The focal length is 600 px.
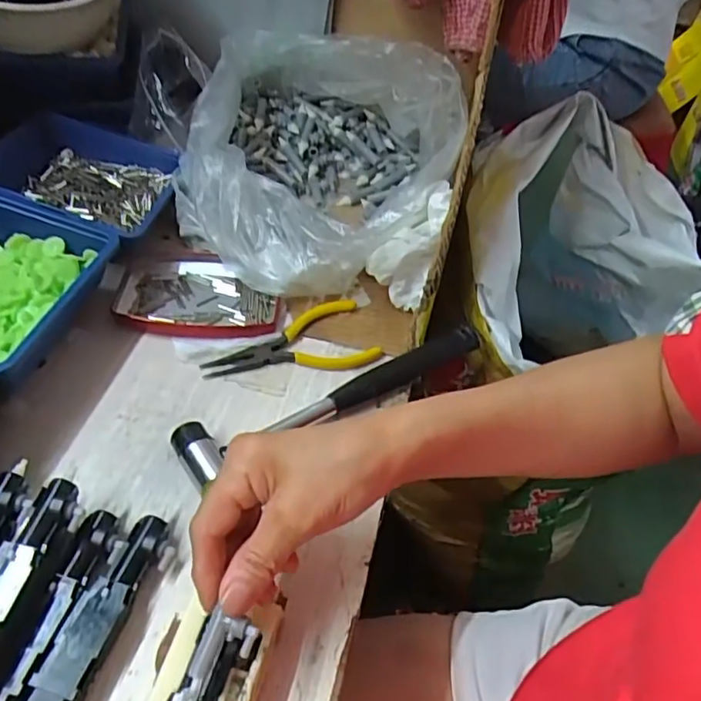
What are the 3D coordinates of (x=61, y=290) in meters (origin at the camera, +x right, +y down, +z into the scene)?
(-0.204, -0.042, 0.424)

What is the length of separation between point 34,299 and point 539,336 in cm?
79.4

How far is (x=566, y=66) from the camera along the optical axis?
1058 mm

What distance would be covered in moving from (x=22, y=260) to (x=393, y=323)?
0.278m

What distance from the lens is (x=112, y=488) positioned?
1.182 ft

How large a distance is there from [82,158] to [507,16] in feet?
1.231

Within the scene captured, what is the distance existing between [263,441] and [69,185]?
364 mm

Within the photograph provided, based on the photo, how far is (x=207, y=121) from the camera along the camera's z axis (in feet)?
1.668

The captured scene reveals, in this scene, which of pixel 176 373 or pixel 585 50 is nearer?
pixel 176 373

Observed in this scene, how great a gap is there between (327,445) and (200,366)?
0.607 ft

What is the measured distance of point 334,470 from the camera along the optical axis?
0.268m

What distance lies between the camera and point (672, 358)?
29.4cm

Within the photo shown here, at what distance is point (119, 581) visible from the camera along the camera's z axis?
12.05 inches

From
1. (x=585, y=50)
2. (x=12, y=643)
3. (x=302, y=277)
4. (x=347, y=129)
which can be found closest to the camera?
(x=12, y=643)

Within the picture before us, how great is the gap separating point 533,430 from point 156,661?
22.7cm

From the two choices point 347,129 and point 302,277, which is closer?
point 302,277

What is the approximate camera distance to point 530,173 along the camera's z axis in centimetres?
55.6

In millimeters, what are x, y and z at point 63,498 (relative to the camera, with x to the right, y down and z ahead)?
(-153, 79, 320)

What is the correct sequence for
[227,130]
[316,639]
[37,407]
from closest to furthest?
[316,639] < [37,407] < [227,130]

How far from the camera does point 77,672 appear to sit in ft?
0.906

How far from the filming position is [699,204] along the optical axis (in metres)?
1.129

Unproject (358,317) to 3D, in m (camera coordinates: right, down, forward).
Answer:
(0.006, -0.026, 0.476)

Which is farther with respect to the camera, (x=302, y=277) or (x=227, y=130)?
(x=227, y=130)
